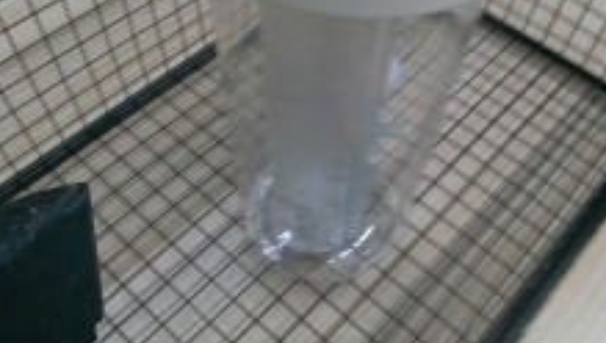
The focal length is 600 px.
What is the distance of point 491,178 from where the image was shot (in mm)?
292

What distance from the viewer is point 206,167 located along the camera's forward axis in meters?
0.294

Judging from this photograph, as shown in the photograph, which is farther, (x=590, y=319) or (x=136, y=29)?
(x=136, y=29)

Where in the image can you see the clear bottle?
(338,128)

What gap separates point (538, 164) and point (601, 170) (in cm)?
3.2

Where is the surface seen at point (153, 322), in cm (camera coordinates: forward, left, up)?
(25.1, 6.1, -6.2)

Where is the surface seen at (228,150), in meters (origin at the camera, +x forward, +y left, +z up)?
(0.300, 0.036, 0.010)

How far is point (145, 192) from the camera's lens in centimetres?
28.6

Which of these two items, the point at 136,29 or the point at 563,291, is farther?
the point at 136,29

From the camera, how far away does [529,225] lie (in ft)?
0.911

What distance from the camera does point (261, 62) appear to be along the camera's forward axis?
151 millimetres

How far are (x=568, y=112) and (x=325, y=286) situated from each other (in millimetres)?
165

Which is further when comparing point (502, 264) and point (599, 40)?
point (599, 40)

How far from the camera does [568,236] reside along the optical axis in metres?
0.268

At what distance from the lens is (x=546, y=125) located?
0.310 metres

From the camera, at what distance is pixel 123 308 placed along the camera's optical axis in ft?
0.835

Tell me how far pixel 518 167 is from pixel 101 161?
20.5cm

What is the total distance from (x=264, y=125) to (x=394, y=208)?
0.063 m
